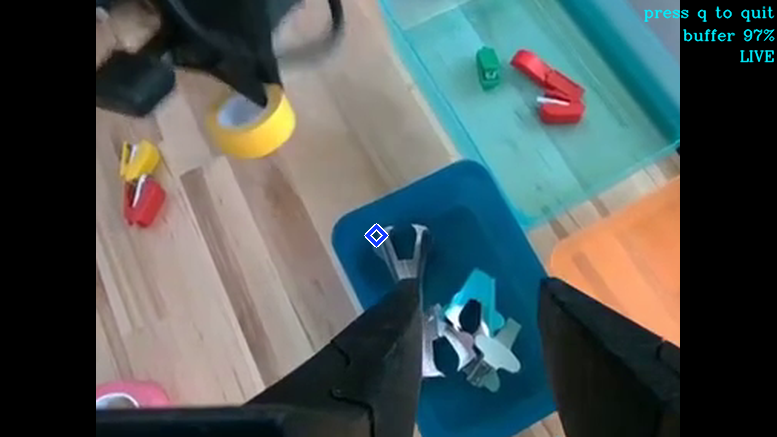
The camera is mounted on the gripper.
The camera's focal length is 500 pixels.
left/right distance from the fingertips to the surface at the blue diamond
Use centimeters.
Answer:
left 6.1 centimetres
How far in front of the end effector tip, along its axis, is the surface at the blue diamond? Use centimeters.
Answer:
27.2 centimetres
